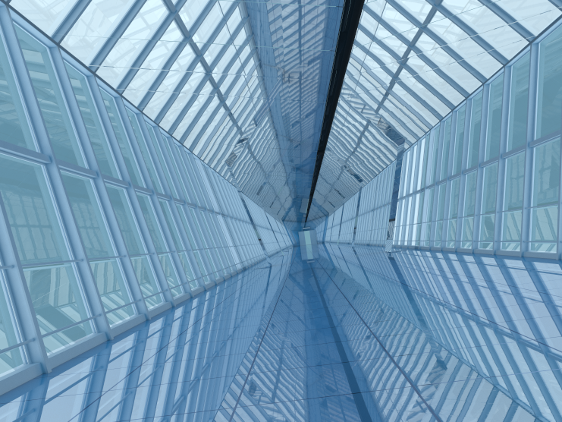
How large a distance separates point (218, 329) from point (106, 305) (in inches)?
678

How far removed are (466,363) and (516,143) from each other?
93.4ft

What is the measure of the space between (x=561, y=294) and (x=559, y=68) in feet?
97.6

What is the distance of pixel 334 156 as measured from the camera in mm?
24414

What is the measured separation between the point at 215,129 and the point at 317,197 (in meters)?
30.3

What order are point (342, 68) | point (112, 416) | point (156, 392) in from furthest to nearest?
point (342, 68) → point (156, 392) → point (112, 416)

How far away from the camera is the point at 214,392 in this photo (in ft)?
14.9

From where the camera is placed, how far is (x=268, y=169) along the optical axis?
1134 inches

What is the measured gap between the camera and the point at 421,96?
16817mm

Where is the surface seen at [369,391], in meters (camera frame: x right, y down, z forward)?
(0.50, 0.97, 4.05)

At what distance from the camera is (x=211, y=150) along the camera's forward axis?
77.1ft

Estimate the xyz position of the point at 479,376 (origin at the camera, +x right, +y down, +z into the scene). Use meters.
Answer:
(1.13, 0.90, 4.07)

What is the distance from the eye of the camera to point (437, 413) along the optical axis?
3439mm

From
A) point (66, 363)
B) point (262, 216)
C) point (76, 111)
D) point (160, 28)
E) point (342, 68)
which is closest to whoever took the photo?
point (66, 363)

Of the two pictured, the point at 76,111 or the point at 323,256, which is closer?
the point at 76,111

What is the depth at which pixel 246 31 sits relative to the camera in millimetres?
8988

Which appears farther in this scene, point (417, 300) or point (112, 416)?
point (417, 300)

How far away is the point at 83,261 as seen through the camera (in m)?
8.30

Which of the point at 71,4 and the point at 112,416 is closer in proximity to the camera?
the point at 112,416

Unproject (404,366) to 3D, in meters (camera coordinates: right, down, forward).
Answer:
(0.80, 0.96, 4.62)

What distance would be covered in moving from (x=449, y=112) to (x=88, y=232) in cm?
1416

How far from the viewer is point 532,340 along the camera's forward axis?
4.95 meters

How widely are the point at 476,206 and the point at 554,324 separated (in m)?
13.0
